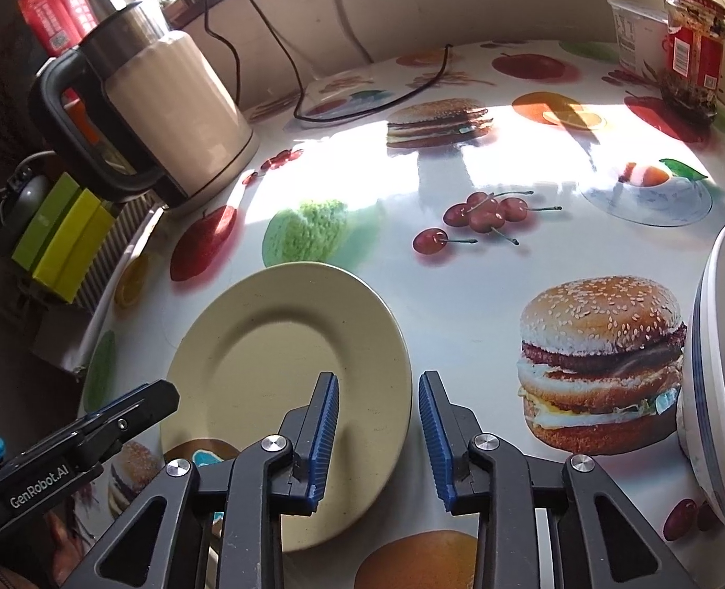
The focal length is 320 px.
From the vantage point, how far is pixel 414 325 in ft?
0.49

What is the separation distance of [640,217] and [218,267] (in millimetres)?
287

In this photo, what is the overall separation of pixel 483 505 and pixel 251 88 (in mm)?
570

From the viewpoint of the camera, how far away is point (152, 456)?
0.17 metres

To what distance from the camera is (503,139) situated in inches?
7.63

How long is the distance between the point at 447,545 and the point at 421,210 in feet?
0.57

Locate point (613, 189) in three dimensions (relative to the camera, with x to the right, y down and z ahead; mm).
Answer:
(150, -64, 143)

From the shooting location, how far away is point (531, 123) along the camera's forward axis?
0.19 meters

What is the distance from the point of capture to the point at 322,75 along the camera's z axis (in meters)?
0.42

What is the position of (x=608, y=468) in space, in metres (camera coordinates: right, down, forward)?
(0.096, 0.069, 0.085)

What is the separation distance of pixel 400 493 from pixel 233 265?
0.19m

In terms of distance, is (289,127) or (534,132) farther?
(289,127)

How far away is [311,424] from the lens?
0.09m

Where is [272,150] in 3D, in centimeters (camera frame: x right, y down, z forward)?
(-9.5, -15.0, 30.3)

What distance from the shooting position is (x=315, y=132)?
29.0cm

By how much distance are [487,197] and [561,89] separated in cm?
17.2

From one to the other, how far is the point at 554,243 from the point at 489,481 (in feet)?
0.41

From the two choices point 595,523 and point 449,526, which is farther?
point 449,526

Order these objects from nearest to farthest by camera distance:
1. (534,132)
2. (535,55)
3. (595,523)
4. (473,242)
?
(595,523) → (473,242) → (534,132) → (535,55)

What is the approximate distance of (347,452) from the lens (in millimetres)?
114

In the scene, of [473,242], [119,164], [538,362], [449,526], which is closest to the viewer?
[449,526]

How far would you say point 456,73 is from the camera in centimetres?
27.4

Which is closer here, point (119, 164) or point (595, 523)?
point (595, 523)
